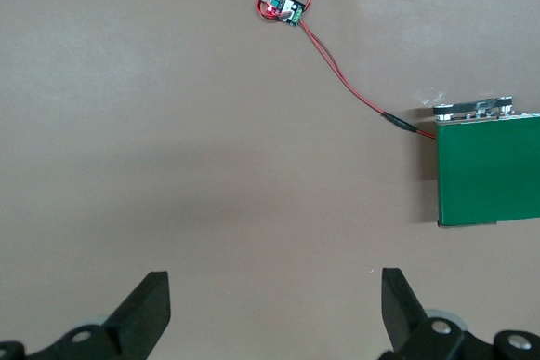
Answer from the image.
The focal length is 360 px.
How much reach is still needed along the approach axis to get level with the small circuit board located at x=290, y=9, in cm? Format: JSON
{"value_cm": 38.4}
